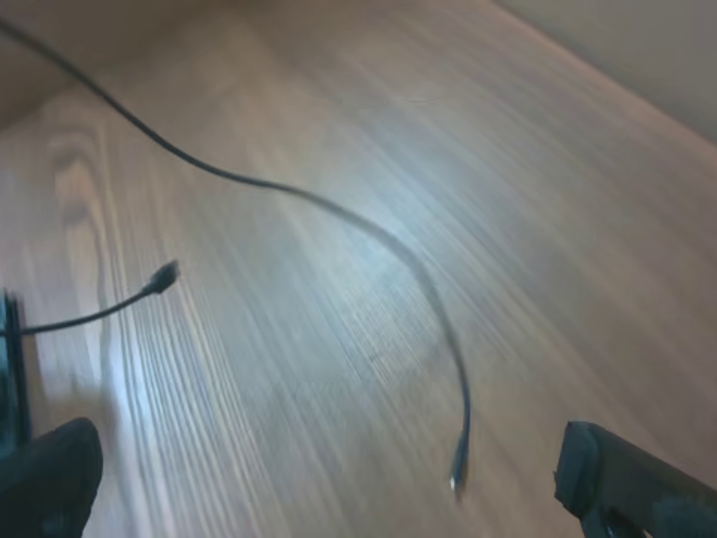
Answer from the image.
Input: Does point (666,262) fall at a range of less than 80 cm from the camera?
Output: Yep.
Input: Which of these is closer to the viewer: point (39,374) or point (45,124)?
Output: Point (39,374).
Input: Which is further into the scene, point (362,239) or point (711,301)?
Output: Point (362,239).
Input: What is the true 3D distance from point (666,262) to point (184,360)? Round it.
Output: 46 cm.
